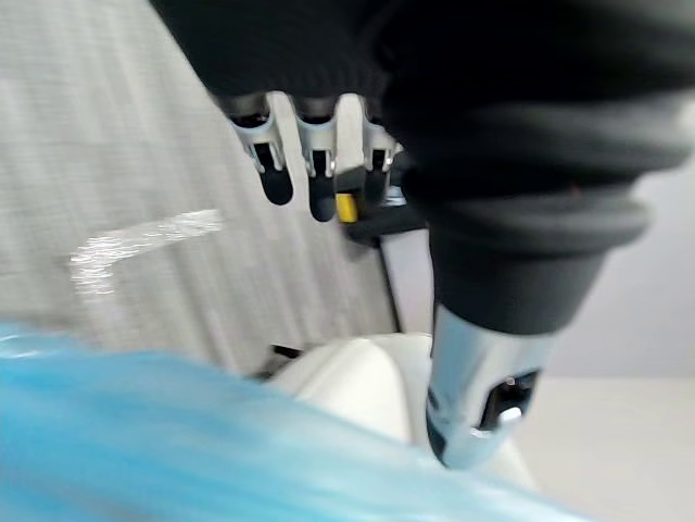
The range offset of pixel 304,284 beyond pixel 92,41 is 54.4 cm.
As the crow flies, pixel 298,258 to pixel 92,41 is 72.7 cm.
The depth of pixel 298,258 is 115.6 cm.
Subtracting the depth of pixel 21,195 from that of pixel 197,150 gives 31.1 cm.
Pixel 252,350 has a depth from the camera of 91.2 cm.
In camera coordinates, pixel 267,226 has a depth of 103.3 cm.
